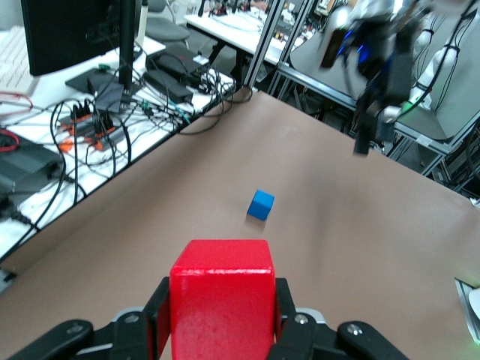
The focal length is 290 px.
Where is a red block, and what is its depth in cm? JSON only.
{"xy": [222, 279], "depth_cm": 13.2}
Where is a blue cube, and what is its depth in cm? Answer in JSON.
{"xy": [262, 202], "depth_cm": 74.3}
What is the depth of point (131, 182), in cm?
70.3
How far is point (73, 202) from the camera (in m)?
0.607
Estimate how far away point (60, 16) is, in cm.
71.0
